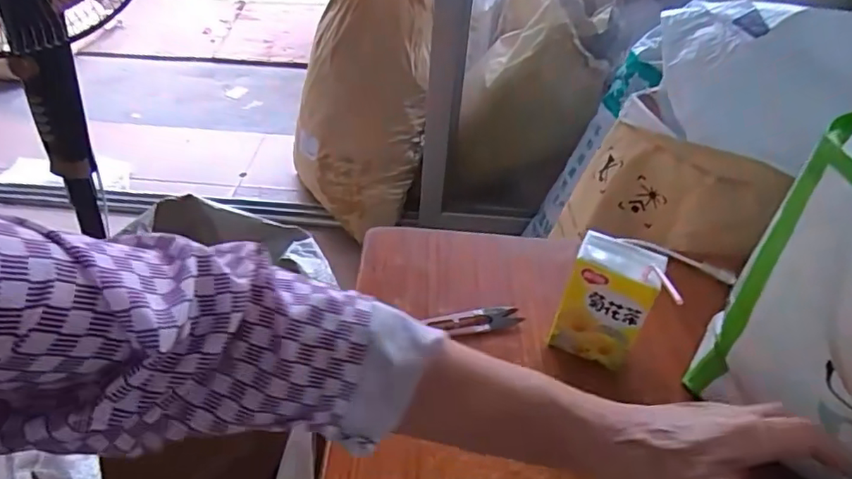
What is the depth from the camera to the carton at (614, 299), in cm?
47.2
